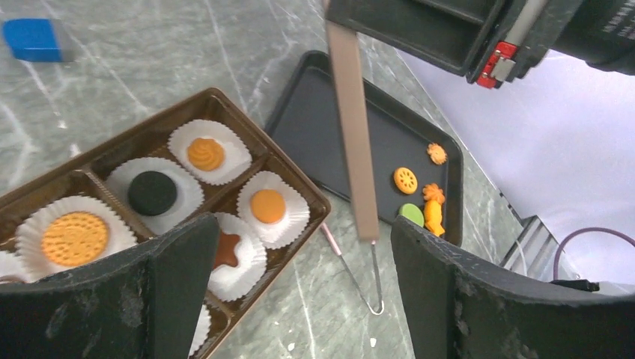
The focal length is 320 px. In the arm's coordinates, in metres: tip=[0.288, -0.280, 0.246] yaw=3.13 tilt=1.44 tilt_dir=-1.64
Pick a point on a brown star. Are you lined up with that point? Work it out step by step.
Brown star: pixel (228, 241)
Spot straight below the gripper: (206, 301)
Gap right in the image ~ 0.009 m
Gap up in the image ~ 0.060 m
Image right, in the arm's axes = (cos(yaw), sin(yaw)) = (cos(3.13), sin(3.13)) = (-1.000, 0.012)
Image up, in the arm's axes = (-sin(yaw), cos(yaw)) = (-0.012, -1.000)
Move = gap right * image right + gap up * image up = 0.009 * (-1.000, 0.012) + 0.060 * (-0.012, -1.000) = (-0.010, -0.060) m
Target = tip + move = (0.288, -0.280) + (-0.010, -0.060) = (0.278, -0.340) m
Length of the move = sqrt((-0.010)**2 + (-0.060)**2) = 0.061 m
Lined up (within 0.02 m)? 0.061 >= 0.02, so no
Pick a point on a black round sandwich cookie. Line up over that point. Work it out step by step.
Black round sandwich cookie: pixel (153, 187)
Spot straight below the gripper: (206, 301)
Gap right in the image ~ -0.076 m
Gap up in the image ~ 0.100 m
Image right, in the arm's axes = (cos(yaw), sin(yaw)) = (cos(3.13), sin(3.13)) = (-1.000, 0.012)
Image up, in the arm's axes = (-sin(yaw), cos(yaw)) = (-0.012, -1.000)
Move = gap right * image right + gap up * image up = -0.076 * (-1.000, 0.012) + 0.100 * (-0.012, -1.000) = (0.075, -0.101) m
Target = tip + move = (0.288, -0.280) + (0.075, -0.101) = (0.363, -0.381) m
Length of the move = sqrt(0.075**2 + (-0.101)**2) = 0.126 m
Lined up before moving (within 0.02 m)? 0.126 >= 0.02, so no
